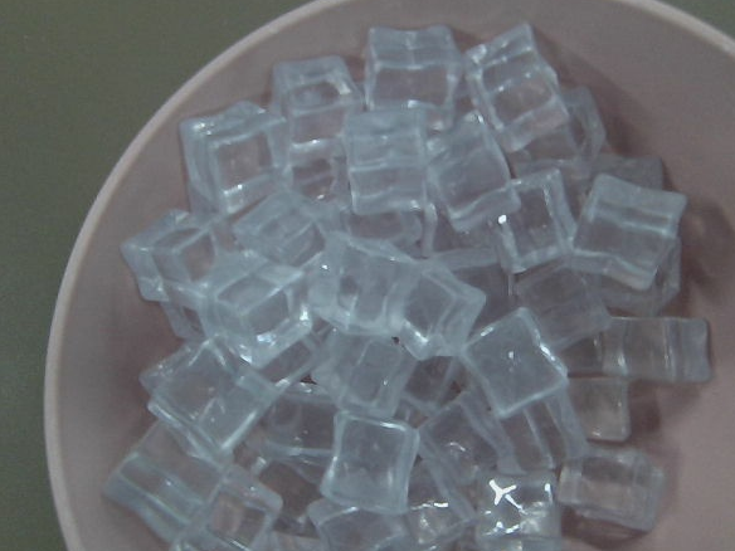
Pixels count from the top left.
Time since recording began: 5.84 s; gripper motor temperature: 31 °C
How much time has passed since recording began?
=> 5.84 s
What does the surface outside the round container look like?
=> Plain, dull grey-green
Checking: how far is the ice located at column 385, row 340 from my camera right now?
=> ~0.174 metres
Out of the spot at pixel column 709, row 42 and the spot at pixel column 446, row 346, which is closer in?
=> the spot at pixel column 709, row 42
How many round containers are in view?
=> One
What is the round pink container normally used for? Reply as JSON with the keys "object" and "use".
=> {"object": "pink bowl", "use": "holding food or other small items"}
